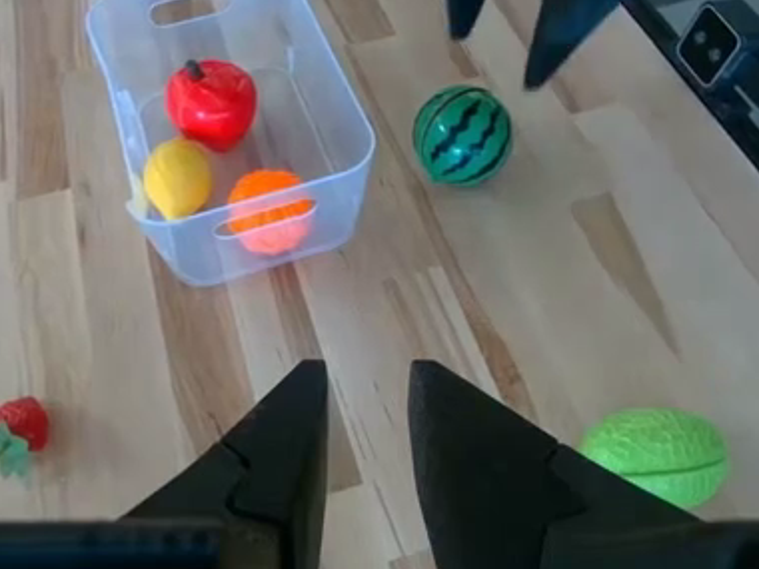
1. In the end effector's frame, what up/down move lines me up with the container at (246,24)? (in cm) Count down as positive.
-7.2
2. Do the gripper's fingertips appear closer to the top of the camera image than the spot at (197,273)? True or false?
False
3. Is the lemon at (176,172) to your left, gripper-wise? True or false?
True
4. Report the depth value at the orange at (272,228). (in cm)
35.8
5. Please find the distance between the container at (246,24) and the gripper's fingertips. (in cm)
42.8
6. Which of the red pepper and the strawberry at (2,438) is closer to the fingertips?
strawberry
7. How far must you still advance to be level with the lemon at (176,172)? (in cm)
29.0
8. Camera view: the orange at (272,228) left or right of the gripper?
left
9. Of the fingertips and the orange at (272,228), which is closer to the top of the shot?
The orange at (272,228)
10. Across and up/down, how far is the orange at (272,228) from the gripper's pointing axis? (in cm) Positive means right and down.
-3.8, 3.9
